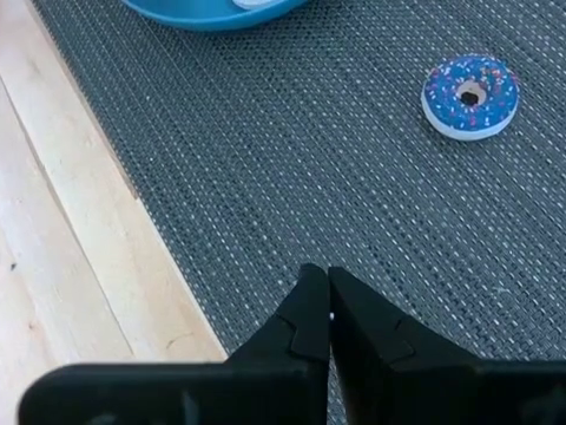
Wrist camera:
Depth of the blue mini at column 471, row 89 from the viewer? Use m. 0.211 metres from the camera.
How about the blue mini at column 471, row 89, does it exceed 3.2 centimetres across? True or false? True.
